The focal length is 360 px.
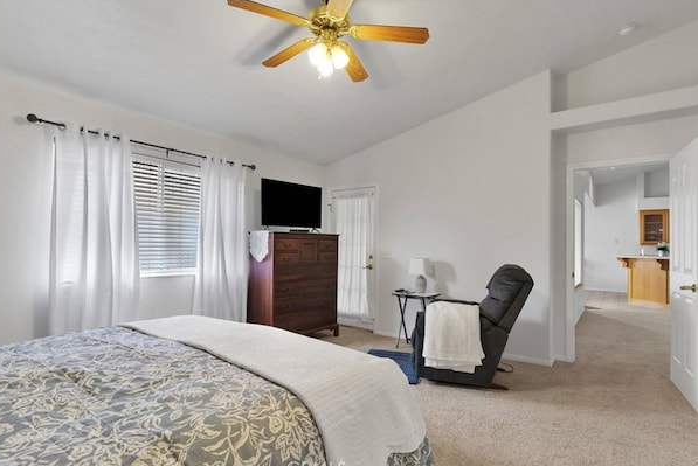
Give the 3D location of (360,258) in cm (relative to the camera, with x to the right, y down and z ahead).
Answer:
(17, 37, 525)

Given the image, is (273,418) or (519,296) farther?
(519,296)

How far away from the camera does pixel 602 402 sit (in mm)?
2877

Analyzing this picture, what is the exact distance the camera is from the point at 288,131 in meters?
4.25

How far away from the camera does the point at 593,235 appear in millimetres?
9664

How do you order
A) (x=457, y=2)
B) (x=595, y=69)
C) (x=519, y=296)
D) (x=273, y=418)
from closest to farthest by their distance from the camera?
(x=273, y=418)
(x=457, y=2)
(x=519, y=296)
(x=595, y=69)

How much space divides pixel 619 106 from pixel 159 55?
4.11 meters

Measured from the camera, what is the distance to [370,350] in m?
4.11

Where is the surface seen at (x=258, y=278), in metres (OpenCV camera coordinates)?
(-1.04, 0.52, 4.17)

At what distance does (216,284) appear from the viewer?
12.8 feet

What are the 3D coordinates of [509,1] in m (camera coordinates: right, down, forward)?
(1.19, -1.72, 2.69)

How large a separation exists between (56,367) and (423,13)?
9.96 ft

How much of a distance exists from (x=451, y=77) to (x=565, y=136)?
1530mm

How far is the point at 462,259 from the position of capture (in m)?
4.36

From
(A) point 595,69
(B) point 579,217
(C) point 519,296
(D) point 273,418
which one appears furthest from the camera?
(B) point 579,217

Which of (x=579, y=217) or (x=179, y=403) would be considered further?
(x=579, y=217)

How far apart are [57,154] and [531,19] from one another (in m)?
3.92

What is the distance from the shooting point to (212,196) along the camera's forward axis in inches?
153

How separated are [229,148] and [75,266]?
6.48 ft

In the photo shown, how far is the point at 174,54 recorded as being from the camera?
8.81ft

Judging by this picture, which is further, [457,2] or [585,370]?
[585,370]

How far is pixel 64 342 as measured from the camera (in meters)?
1.79

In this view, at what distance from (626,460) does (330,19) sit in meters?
3.06
